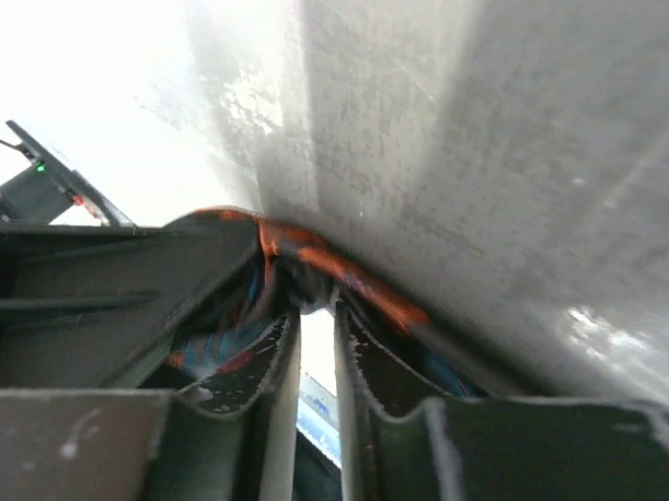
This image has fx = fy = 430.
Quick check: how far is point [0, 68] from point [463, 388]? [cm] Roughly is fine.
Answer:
39 cm
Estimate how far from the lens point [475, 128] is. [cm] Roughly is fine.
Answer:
6 cm
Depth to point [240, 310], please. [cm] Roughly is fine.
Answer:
13 cm
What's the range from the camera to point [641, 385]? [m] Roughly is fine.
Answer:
0.08 m
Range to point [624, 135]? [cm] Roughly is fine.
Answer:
5 cm
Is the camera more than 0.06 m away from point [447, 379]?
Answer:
yep
